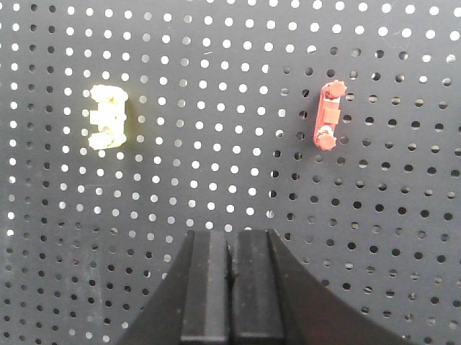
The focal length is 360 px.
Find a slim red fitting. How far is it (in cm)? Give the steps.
Pixel: (328, 114)
Edges: (322, 150), (335, 80)
Size in pixels = sqrt((335 - 322)^2 + (150 - 80)^2) = 71 px
Real size: about 4.9 cm
Depth = focal length * real size / size in pixels = 360 * 4.9 / 71 = 24.8 cm
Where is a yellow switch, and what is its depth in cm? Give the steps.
Pixel: (109, 116)
Edges: (107, 148), (109, 85)
Size in pixels = sqrt((109 - 107)^2 + (148 - 85)^2) = 63 px
Real size: about 4.9 cm
Depth = focal length * real size / size in pixels = 360 * 4.9 / 63 = 28.0 cm
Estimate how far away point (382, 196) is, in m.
0.277
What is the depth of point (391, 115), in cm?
27.2
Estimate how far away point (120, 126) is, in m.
0.285
